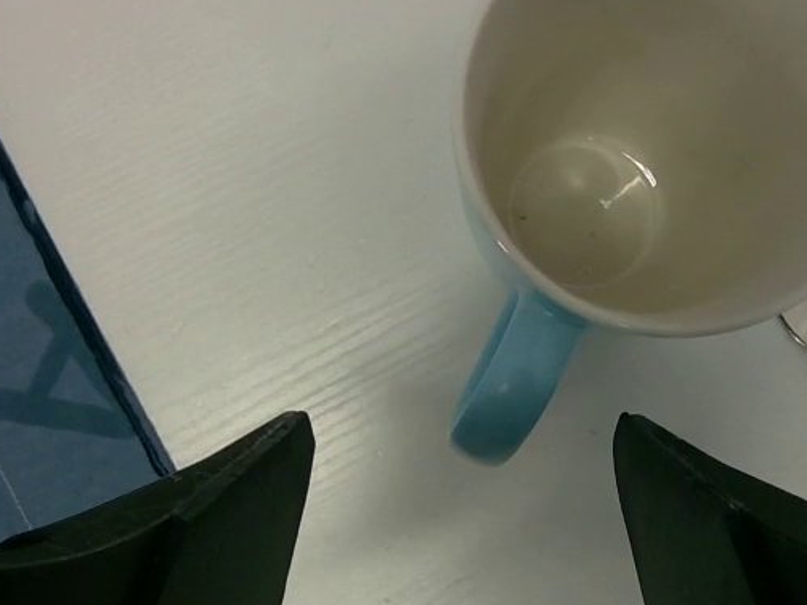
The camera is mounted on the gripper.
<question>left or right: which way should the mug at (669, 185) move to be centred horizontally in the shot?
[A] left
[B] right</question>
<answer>A</answer>
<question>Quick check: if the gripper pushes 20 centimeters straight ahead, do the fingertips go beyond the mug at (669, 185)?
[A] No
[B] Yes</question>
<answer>B</answer>
